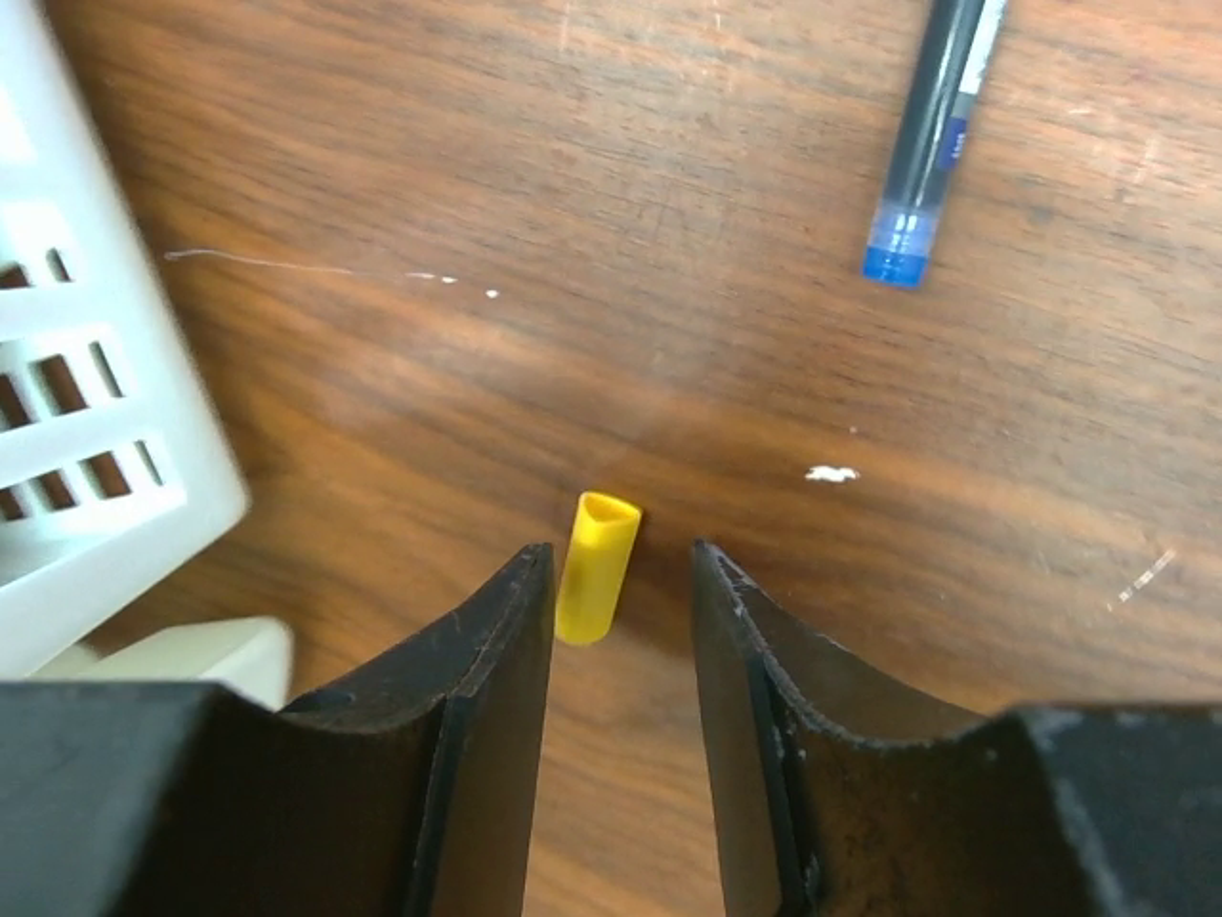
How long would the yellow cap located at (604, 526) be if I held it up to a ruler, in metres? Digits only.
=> 0.031
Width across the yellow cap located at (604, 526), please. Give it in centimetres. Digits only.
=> 1.2
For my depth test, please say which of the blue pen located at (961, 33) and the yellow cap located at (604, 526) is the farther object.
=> yellow cap
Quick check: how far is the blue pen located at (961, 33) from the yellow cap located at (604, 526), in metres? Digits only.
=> 0.098
